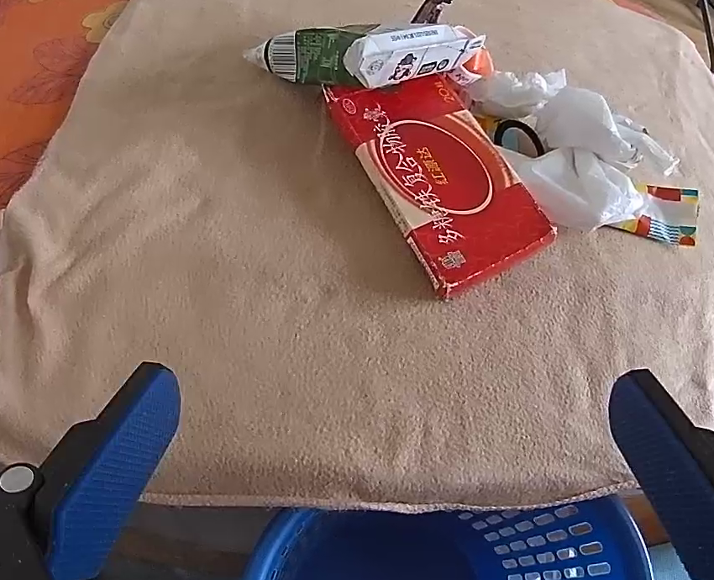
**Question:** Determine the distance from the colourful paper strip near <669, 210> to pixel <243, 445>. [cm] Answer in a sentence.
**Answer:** The direct distance between the colourful paper strip near <669, 210> and pixel <243, 445> works out to 32.1 centimetres.

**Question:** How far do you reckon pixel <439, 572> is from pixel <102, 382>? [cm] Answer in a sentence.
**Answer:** The Euclidean distance from pixel <439, 572> to pixel <102, 382> measures 39.4 centimetres.

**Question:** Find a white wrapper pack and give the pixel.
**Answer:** <413, 55>

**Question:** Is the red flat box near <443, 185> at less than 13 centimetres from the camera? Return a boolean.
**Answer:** false

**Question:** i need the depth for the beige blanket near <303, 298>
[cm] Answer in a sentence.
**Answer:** The distance between the lens and the beige blanket near <303, 298> is 26.5 centimetres.

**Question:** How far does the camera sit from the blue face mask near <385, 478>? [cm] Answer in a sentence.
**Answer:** This photo doesn't show any blue face mask.

